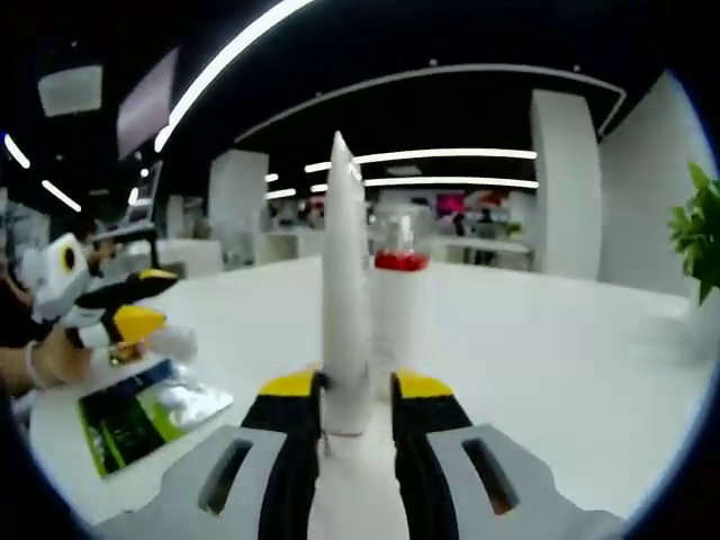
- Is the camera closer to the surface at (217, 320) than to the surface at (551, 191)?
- Yes
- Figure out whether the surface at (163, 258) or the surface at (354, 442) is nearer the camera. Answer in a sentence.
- Out of the surface at (354, 442) and the surface at (163, 258), closest to the camera is the surface at (354, 442).
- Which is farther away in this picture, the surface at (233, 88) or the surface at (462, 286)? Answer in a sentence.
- Between the surface at (233, 88) and the surface at (462, 286), the object deeper in the scene is the surface at (233, 88).
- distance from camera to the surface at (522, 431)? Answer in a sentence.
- From the viewpoint of this photo, the surface at (522, 431) is 0.138 m away.
